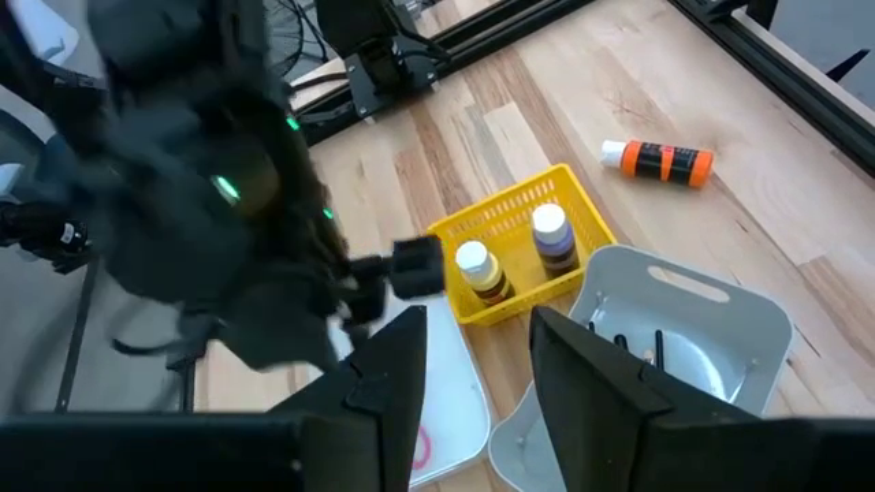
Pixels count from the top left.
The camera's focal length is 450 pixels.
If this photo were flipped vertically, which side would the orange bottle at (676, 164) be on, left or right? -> Right.
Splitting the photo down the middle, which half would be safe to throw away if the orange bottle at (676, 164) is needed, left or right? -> Left.
